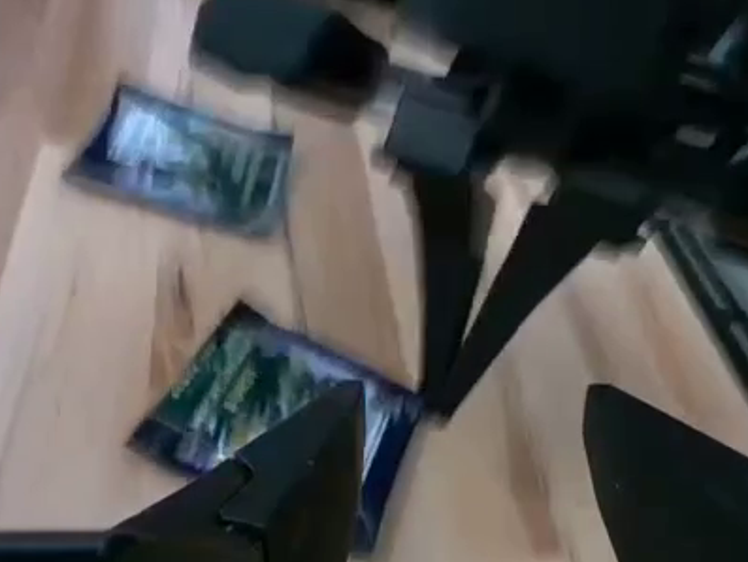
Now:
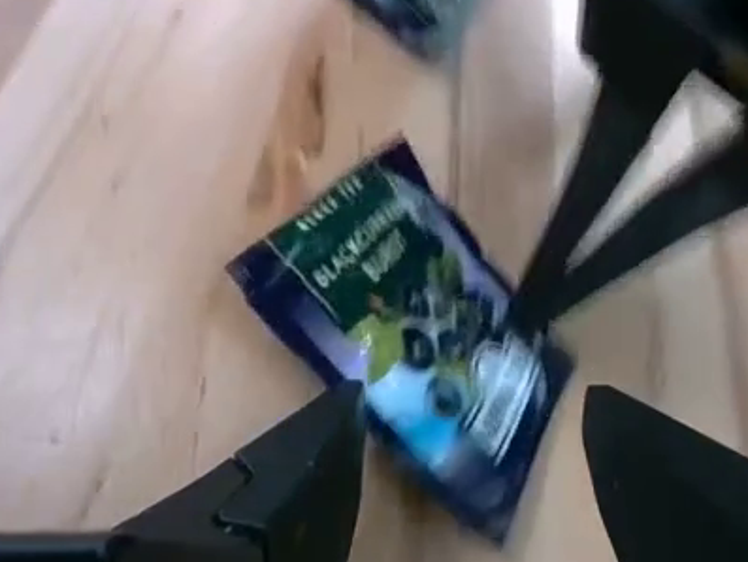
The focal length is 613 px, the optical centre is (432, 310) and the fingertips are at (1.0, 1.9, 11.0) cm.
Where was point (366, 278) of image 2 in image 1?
[226, 412]
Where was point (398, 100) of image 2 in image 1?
[245, 277]
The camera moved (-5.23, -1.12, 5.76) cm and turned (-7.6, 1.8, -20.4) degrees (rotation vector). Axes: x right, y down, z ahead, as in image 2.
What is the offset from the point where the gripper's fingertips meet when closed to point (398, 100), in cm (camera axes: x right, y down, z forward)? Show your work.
Same point in image 1: (245, 277)
Lens distortion: small
Corrected for the turn = (245, 277) rotated by (7.6, -1.8, 20.4) degrees = (258, 126)
Parallax in x = 258 - 398 = -140 px
Pixels from centre = 258 - 432 = -174 px
Depth = (focal length * move right - pixels from centre * move ahead) / parallax = (613 * (-5.23) - (-174) * 5.76) / (-140) = (-3205.99 - (-1002.24)) / (-140) = -2203.75 / (-140) = 15.7 cm
Right of the camera = (x - centre x) * depth / focal length = (398 - 432) * 15.7 / 613 = -0.9 cm
Down from the camera = (y - centre y) * depth / focal length = (100 - 310) * 15.7 / 613 = -5.4 cm
From the fingertips = (right, down, depth) - fingertips = (-0.9, -5.4, 15.7) - (1.0, 1.9, 11.0) = (-1.9, -7.3, 4.7) cm
Would the fingertips close on that exact spot? no
